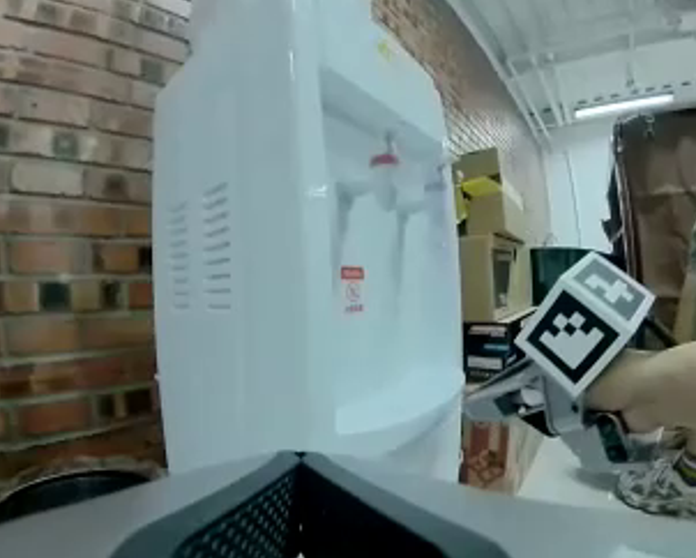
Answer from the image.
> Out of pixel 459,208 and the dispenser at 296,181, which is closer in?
the dispenser at 296,181
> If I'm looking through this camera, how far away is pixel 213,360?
312 millimeters
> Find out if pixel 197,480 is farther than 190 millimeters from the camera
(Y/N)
N
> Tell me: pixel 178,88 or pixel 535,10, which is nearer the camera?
pixel 178,88
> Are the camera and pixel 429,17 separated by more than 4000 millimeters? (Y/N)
N
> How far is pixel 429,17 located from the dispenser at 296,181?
2180 millimeters
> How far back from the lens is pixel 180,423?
360 millimeters
